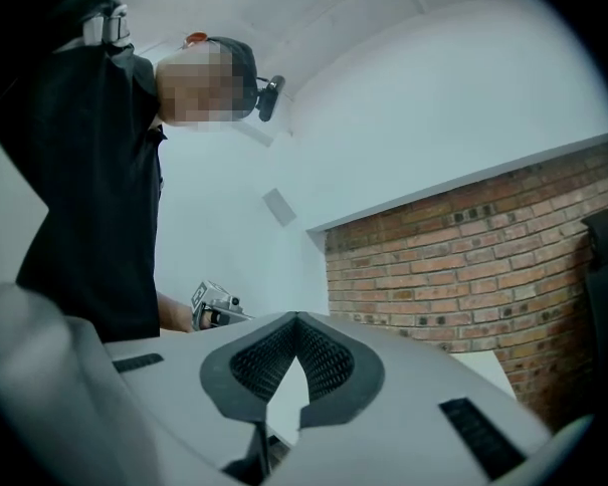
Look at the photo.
**Please tell me the depth of the spot at (412, 301) as seen from the camera. Report lengths in mm. Use a full sentence.**
The z-distance from the camera to the spot at (412, 301) is 564mm.

**How far does the camera sit from the spot at (207, 170) (mm)? Use a full sentence.**
The depth at the spot at (207, 170) is 711mm.

**Which would the camera see as farther away: the spot at (230, 313) or the spot at (212, 154)? Use a full sentence.**
Between the spot at (212, 154) and the spot at (230, 313), the one that lies farther from the camera is the spot at (212, 154).

**Compute the norm of the vector from the spot at (433, 241) to the spot at (281, 217). Report lengths in mm. Use a full sentence.**
Measured point to point, the spot at (433, 241) and the spot at (281, 217) are 825mm apart.

**How far is the spot at (230, 313) located from the spot at (351, 114) (mm)? Use a full sentence.**
Going straight from the spot at (230, 313) to the spot at (351, 114) covers 1158mm.

**Find how much deeper the spot at (281, 217) is than the spot at (433, 241) in this image. Report lengths in mm. Use a full sentence.**
Relative to the camera, the spot at (281, 217) is deeper than the spot at (433, 241) by 404mm.

